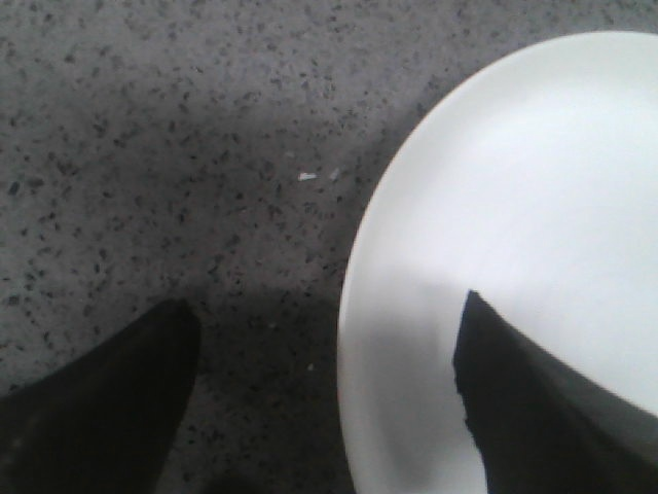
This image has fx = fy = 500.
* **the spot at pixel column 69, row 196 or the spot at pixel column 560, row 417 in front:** the spot at pixel column 560, row 417
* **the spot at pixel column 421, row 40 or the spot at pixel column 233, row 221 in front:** the spot at pixel column 233, row 221
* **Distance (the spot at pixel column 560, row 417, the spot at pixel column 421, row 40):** 126 millimetres
